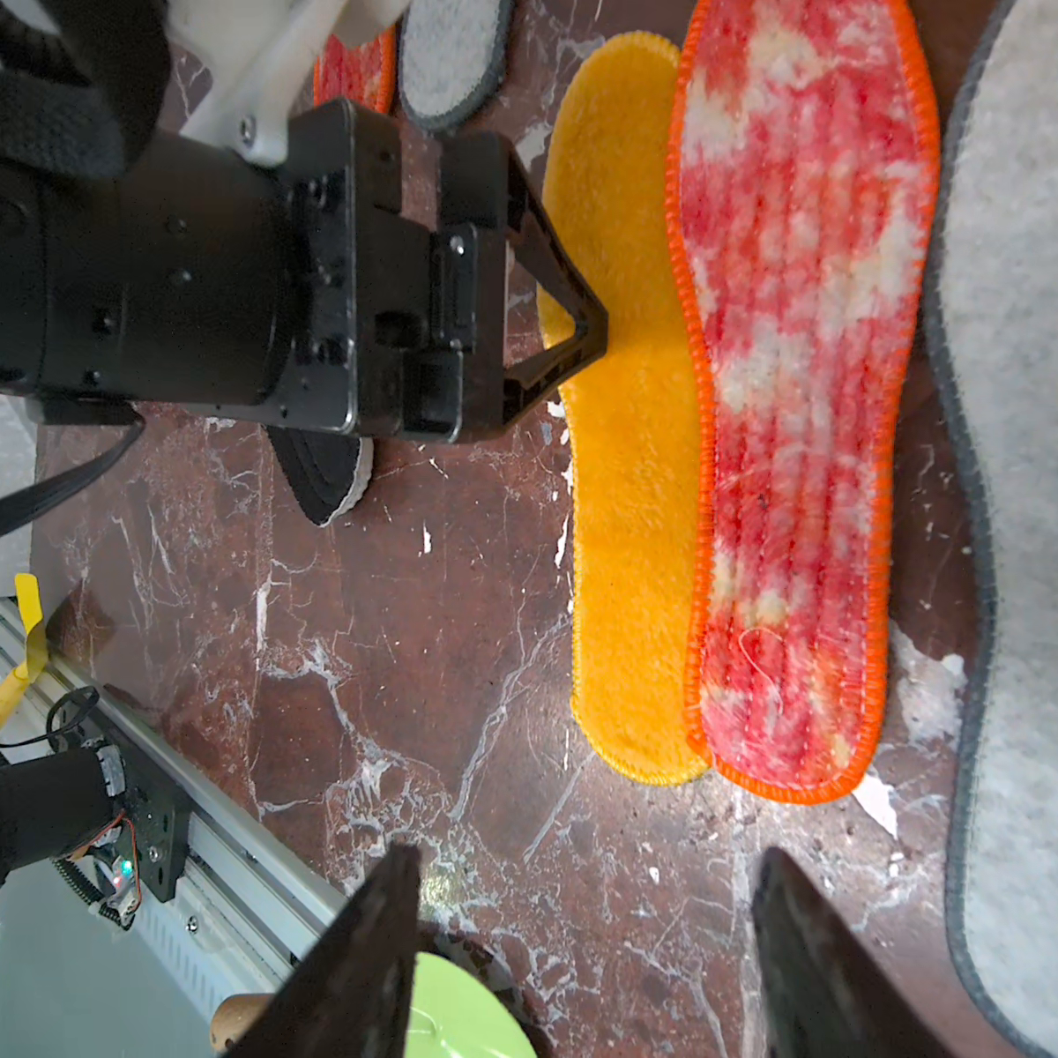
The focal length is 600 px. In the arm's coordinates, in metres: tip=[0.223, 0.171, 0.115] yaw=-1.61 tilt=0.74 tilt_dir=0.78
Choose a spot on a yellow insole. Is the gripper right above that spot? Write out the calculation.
Yellow insole: at (631, 402)
Going straight down, the gripper lands at: (767, 719)
Gap right in the picture ≈ -0.046 m
Gap up in the picture ≈ 0.094 m
Picture right, in the arm's axes = (cos(yaw), sin(yaw)) = (cos(-1.61), sin(-1.61)) = (-0.039, -0.999)
Picture up, in the arm's axes = (-sin(yaw), cos(yaw)) = (0.999, -0.039)
Move = gap right · picture right + gap up · picture up = -0.046 · (-0.039, -0.999) + 0.094 · (0.999, -0.039) = (0.096, 0.042) m
New position = tip + move = (0.223, 0.171) + (0.096, 0.042) = (0.319, 0.213) m
Length of the move = √(0.096² + 0.042²) = 0.105 m
Lined up (within 0.02 m)? 0.105 ≥ 0.02, so no
